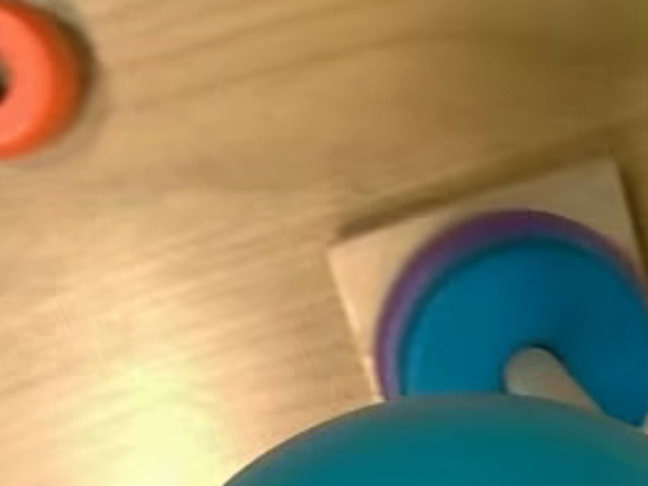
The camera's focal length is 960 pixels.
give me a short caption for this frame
Ring stacking toy on a wooden surface
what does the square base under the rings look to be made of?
light wood
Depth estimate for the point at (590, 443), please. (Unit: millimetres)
76
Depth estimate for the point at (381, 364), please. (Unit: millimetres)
257
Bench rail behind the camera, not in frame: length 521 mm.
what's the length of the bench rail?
521 mm
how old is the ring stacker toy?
can't tell from the photo
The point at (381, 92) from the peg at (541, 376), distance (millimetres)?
103
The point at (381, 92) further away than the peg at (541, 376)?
Yes
